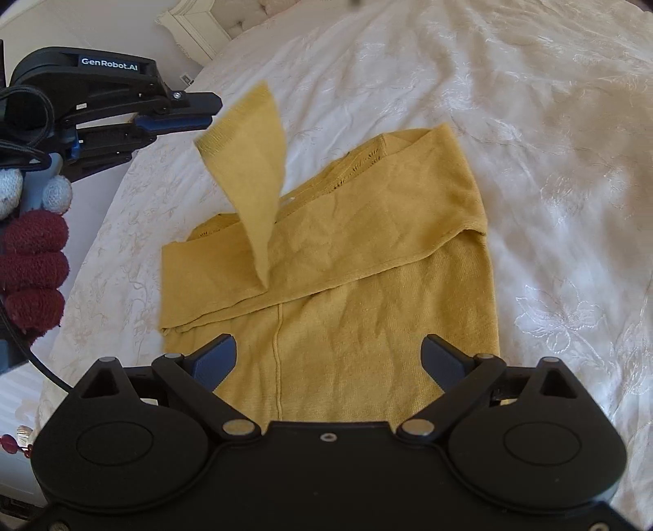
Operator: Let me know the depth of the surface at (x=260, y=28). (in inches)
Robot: roughly 37.9 inches
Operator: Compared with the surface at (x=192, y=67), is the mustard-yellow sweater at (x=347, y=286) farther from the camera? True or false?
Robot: false
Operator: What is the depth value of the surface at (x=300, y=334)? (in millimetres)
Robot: roughly 266 millimetres
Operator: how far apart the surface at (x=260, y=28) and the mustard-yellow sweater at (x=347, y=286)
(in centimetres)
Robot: roughly 128.1 centimetres
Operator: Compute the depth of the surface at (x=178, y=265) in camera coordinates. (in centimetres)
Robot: roughly 40.7 centimetres
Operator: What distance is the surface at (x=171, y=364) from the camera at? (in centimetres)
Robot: roughly 8.1 centimetres
